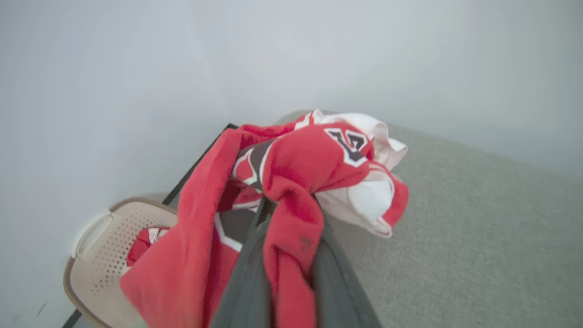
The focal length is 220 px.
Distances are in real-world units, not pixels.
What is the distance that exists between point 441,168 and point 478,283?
0.127 metres

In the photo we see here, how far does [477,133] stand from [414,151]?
192mm

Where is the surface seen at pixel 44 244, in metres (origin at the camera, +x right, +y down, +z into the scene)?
(-0.452, 0.161, 0.382)

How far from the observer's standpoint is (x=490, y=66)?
0.297 metres

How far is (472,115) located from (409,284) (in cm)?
31.1

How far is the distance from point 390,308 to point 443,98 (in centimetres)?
32.9

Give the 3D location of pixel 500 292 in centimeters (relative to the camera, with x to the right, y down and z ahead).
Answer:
(19.0, 12.3, 18.9)

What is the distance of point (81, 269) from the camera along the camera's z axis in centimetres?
42.7

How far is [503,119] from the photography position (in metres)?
0.342

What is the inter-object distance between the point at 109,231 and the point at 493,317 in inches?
25.75

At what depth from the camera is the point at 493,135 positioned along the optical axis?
0.369 metres

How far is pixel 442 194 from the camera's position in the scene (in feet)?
0.820

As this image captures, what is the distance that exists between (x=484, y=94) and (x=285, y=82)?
34.9 centimetres

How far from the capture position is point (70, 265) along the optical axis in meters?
0.411

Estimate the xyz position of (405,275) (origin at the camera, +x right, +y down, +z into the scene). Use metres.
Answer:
(0.110, 0.114, 0.208)

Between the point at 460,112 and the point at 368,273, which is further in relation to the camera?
the point at 460,112

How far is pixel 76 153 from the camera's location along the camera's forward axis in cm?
38.0

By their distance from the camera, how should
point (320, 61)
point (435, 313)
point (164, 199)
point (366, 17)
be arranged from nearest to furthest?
point (435, 313) < point (366, 17) < point (320, 61) < point (164, 199)

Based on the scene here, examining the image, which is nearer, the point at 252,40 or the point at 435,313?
the point at 435,313

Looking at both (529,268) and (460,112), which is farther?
(460,112)

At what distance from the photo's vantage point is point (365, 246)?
9.00 inches

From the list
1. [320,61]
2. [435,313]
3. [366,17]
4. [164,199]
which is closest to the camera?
[435,313]

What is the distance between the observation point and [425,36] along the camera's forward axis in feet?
0.997
